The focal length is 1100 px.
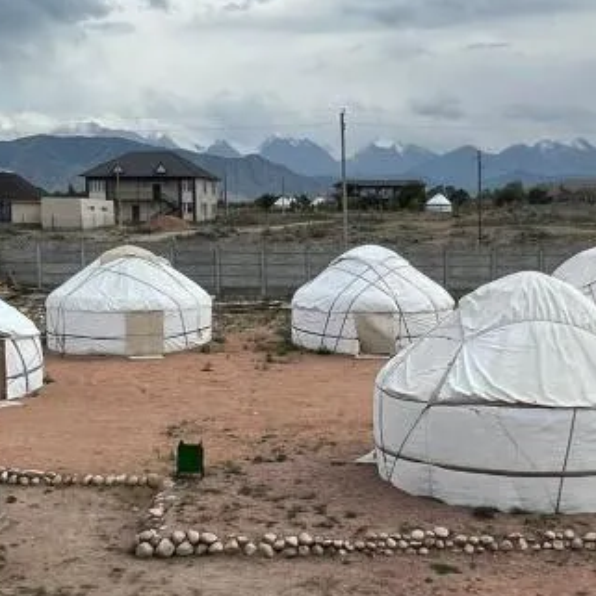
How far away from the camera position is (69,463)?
14750mm

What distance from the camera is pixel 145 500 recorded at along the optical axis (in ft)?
42.2

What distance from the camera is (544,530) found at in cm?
1125

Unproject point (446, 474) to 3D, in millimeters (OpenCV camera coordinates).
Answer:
(1653, 1964, 12098)

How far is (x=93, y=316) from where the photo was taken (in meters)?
24.4

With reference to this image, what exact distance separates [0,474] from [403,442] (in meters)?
5.02

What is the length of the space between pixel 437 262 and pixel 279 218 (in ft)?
108

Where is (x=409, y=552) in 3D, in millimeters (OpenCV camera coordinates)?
(1111, 2544, 10832)

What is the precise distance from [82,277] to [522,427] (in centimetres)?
1576

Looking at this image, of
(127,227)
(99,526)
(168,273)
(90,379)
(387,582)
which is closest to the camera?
(387,582)

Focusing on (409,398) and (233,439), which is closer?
(409,398)

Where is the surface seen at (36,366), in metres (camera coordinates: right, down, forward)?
(-4.69, 1.25, 20.15)

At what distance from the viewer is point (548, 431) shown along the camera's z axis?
11.7 metres

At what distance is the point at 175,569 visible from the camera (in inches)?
412

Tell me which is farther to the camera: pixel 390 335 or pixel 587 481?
pixel 390 335

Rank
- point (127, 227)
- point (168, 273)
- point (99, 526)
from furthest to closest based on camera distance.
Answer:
point (127, 227) > point (168, 273) > point (99, 526)

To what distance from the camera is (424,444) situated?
483 inches

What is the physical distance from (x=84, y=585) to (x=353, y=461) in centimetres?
502

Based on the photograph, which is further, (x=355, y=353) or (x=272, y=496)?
(x=355, y=353)

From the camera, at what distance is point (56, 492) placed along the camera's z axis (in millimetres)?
13174

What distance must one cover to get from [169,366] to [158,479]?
9.81 m

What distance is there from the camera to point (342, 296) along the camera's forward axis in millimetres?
24983

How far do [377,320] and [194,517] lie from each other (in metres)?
13.4
